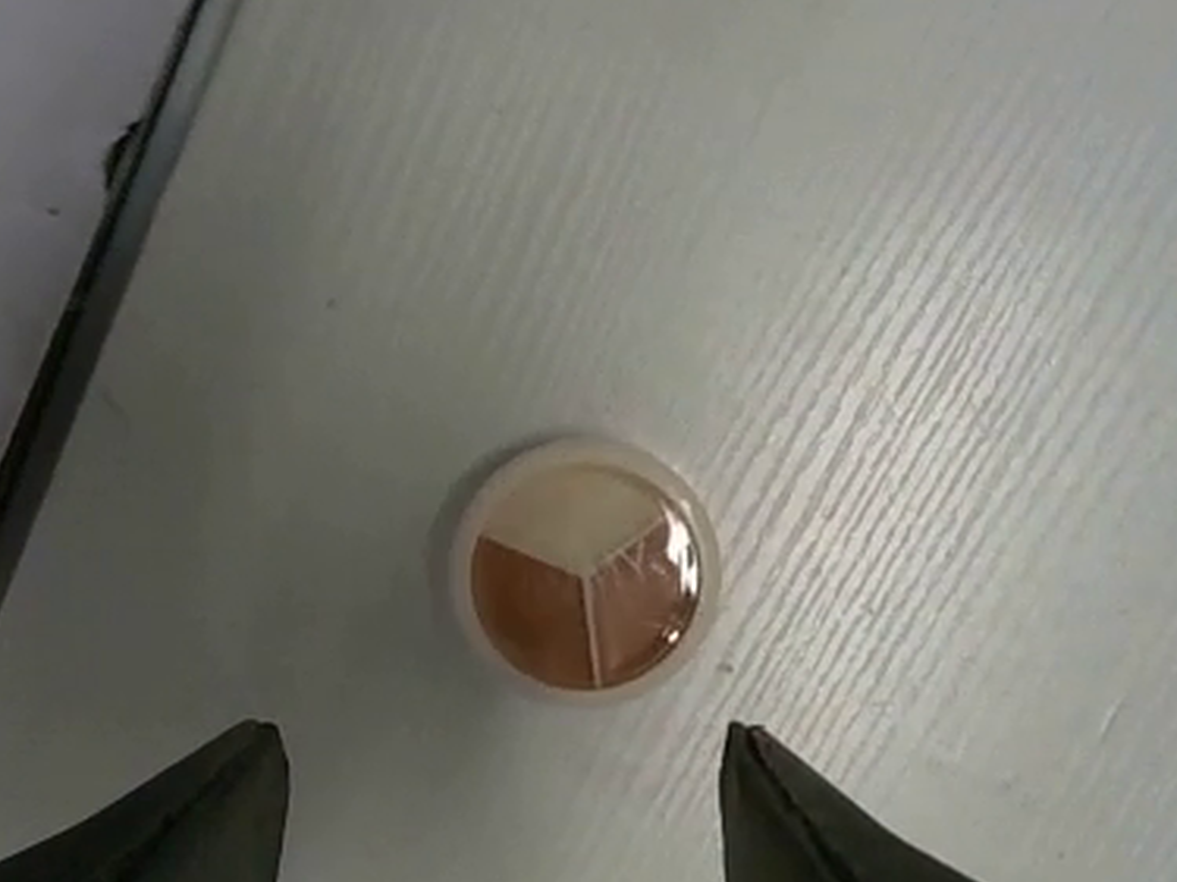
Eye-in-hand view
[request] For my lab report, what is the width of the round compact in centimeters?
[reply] roughly 4.8 centimeters
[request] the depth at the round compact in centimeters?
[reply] roughly 22.2 centimeters
